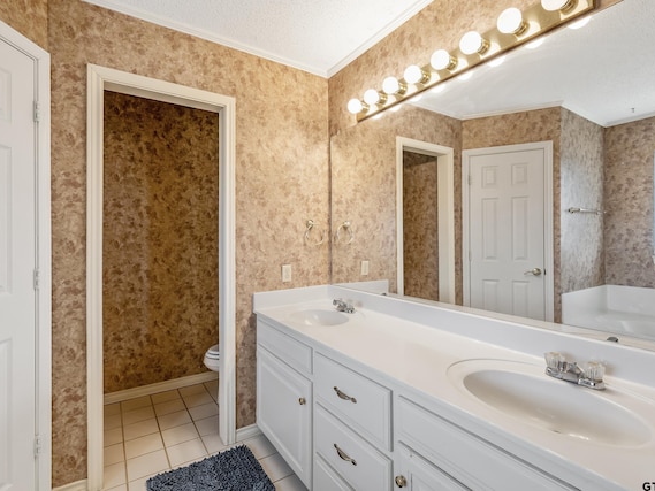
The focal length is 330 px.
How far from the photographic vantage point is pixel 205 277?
9.67 ft

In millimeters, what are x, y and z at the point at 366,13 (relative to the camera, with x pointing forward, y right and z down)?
(1747, 206, -1230)

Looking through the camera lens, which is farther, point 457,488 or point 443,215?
point 443,215

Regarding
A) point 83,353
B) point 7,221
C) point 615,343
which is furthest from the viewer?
point 83,353

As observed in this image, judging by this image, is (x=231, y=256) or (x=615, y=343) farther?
(x=231, y=256)

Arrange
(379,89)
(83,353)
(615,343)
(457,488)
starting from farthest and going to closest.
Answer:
(379,89) → (83,353) → (615,343) → (457,488)

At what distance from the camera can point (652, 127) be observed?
1.06 m

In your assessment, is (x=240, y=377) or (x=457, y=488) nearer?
(x=457, y=488)

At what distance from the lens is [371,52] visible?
2043 mm

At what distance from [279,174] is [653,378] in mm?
1937

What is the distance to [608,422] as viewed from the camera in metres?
0.91

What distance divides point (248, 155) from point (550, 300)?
1743mm

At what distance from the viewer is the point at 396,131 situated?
6.40 ft

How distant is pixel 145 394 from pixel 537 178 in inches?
120

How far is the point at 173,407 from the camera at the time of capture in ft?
8.06

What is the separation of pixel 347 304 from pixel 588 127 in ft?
4.69

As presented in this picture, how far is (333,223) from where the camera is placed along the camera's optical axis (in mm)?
2343

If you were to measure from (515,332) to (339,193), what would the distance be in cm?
139

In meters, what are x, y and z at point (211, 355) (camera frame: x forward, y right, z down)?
(2.37, -0.84, 0.80)

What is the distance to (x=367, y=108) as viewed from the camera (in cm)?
207

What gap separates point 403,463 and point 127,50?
224cm

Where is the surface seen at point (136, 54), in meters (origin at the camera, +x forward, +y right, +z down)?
(1.73, -1.02, -1.01)

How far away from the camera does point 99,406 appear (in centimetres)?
166
